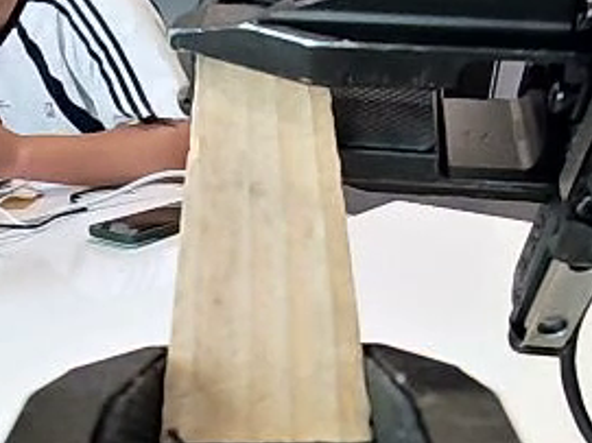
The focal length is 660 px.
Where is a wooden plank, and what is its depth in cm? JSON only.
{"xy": [265, 369], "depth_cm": 9.0}
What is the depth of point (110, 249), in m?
0.67
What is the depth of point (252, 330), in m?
0.10
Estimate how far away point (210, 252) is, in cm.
10.3
